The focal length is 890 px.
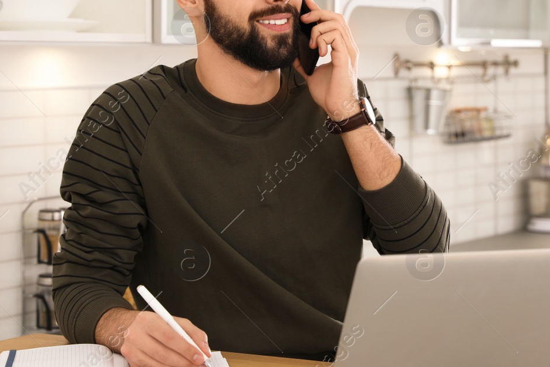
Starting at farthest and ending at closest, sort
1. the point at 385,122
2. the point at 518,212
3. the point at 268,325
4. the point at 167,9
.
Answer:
1. the point at 518,212
2. the point at 385,122
3. the point at 167,9
4. the point at 268,325

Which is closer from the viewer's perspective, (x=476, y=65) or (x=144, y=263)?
(x=144, y=263)

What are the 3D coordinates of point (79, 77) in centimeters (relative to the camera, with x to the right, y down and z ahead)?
(-48, -26, 220)

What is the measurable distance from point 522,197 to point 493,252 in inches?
109

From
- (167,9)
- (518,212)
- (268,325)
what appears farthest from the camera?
(518,212)

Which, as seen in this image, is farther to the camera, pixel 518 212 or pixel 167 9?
pixel 518 212

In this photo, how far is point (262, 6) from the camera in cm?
159

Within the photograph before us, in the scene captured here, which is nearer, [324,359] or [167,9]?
[324,359]

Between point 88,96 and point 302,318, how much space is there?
97 centimetres

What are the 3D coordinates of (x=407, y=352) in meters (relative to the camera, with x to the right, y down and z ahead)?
(0.15, 0.19, 1.00)

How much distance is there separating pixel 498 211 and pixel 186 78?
86.2 inches

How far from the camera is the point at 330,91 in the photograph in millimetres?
1558

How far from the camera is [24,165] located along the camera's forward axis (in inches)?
84.7

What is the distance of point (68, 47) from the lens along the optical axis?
2.15m

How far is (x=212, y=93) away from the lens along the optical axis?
164 centimetres

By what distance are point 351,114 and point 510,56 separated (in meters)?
2.24

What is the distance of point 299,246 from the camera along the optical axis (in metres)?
1.56

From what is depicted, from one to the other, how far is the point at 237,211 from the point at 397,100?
166 centimetres

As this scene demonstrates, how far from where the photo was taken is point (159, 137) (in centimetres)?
157

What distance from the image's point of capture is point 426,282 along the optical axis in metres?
0.98

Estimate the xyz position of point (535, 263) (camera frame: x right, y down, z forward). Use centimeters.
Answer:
(29, 9, 100)

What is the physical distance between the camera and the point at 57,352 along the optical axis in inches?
48.8

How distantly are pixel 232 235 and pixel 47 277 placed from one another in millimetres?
733
